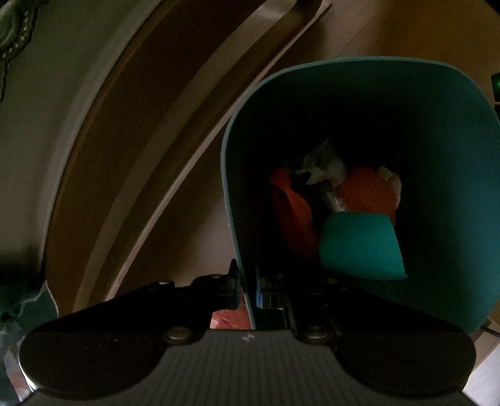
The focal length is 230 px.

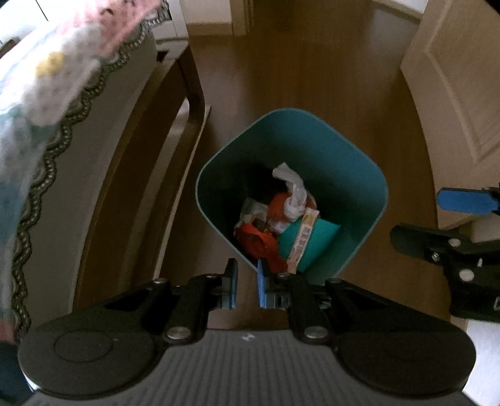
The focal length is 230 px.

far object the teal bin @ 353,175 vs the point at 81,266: teal bin @ 353,175
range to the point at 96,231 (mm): 302
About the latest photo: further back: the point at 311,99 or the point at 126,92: point at 311,99
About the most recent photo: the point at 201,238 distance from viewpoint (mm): 566
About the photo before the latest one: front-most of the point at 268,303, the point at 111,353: point at 111,353
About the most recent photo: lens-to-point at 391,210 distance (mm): 575
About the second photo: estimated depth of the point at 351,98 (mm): 688
